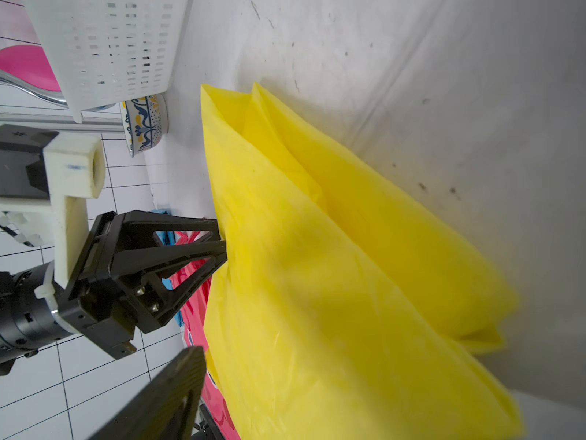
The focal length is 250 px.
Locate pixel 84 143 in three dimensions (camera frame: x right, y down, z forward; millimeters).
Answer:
(-119, -41, 144)

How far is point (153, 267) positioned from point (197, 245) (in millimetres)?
33

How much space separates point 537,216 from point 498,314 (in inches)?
1.05

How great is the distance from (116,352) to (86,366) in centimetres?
64.4

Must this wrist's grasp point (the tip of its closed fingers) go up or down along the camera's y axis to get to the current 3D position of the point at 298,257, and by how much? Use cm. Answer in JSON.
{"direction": "up", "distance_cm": 3.5}

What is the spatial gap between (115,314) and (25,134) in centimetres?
11.2

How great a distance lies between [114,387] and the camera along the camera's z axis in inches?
26.22

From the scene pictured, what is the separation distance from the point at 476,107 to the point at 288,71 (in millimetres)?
88

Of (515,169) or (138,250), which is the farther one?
(138,250)

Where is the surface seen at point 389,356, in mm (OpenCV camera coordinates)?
(32, 42, 79)

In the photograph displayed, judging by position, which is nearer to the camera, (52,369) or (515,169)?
(515,169)

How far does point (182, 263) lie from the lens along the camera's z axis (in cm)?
18.9

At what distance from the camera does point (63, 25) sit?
189mm

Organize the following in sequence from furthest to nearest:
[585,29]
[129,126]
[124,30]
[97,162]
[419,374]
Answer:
1. [129,126]
2. [124,30]
3. [97,162]
4. [419,374]
5. [585,29]

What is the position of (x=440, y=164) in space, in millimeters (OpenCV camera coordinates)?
(44, -16, 73)

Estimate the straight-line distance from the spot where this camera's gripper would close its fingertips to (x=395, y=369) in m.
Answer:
0.035

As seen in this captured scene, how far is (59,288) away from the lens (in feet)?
0.536

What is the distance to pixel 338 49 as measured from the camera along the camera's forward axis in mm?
97

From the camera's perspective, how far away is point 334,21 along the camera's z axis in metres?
0.097

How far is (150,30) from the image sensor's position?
0.762ft

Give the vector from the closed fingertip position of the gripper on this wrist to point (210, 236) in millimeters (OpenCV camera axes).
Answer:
(-73, -38, 117)

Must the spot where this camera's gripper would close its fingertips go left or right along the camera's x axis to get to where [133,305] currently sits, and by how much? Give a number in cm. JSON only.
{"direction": "left", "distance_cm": 11.7}

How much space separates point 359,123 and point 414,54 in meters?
0.026

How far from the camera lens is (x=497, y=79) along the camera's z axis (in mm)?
59

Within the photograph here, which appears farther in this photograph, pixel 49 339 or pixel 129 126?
pixel 129 126

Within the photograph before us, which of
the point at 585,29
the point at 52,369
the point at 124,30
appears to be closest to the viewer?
the point at 585,29

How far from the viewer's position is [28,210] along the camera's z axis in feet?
0.501
